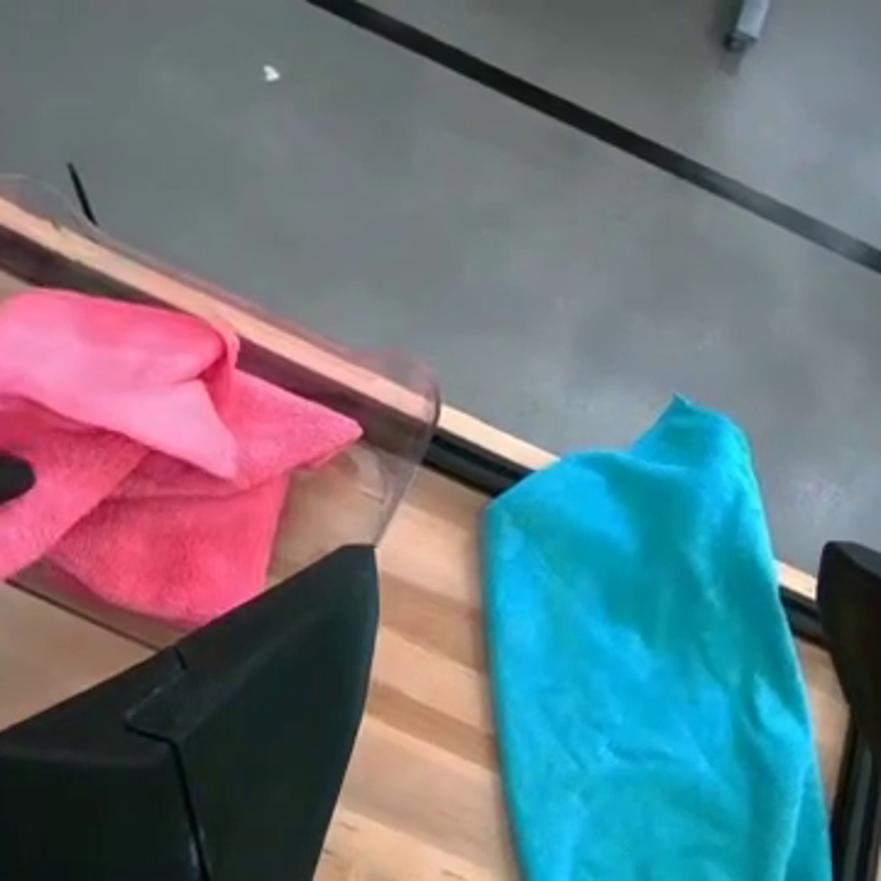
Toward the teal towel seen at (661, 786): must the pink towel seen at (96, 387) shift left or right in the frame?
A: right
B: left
A
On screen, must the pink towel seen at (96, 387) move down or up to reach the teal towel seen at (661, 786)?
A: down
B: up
A
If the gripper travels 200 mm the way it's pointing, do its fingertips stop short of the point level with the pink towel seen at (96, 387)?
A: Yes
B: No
A
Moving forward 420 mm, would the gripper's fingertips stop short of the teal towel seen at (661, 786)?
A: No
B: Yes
A
